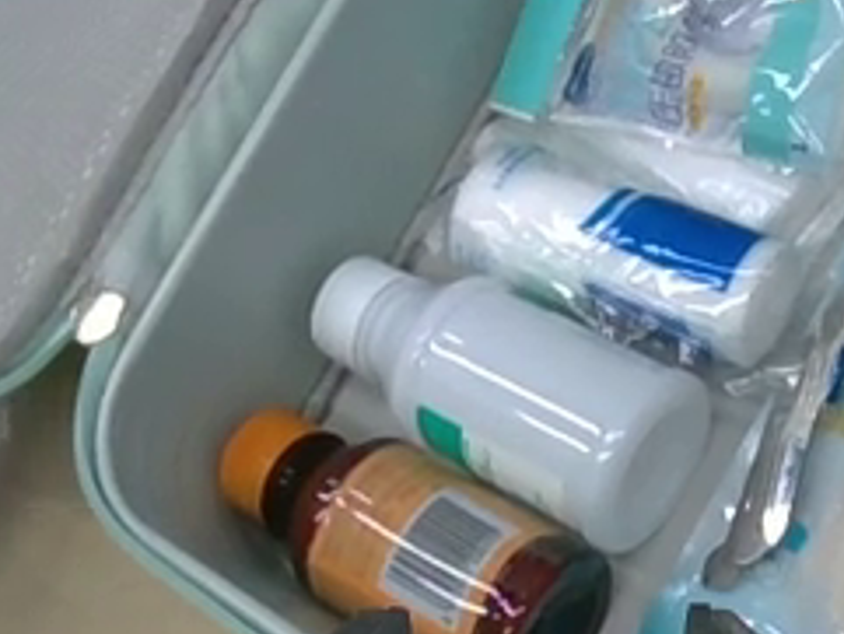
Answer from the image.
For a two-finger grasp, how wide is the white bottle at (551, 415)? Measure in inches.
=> 1.6
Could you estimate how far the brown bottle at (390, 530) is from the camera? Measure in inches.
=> 12.4
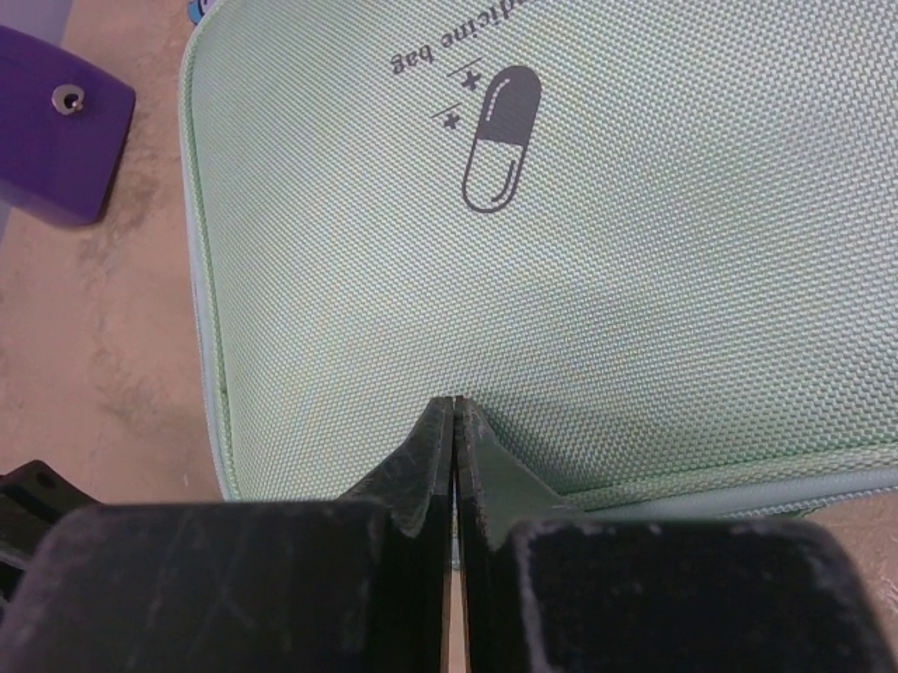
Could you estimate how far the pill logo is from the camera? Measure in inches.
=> 5.7
